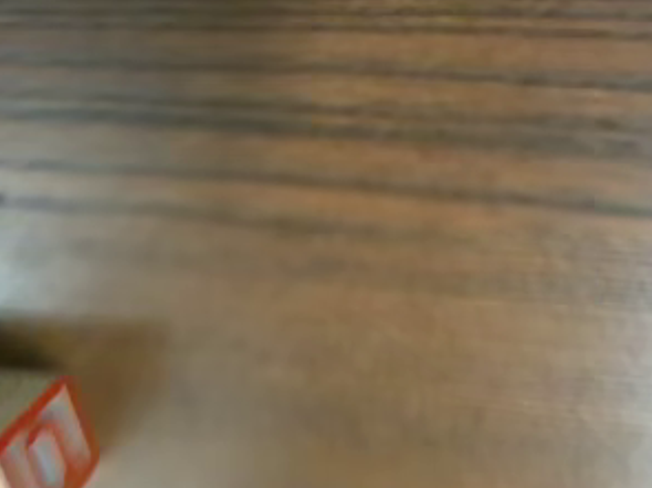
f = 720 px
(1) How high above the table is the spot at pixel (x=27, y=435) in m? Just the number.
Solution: 0.02
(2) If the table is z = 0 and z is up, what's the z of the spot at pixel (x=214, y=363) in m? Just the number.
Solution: 0.00
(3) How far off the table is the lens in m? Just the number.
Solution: 0.12
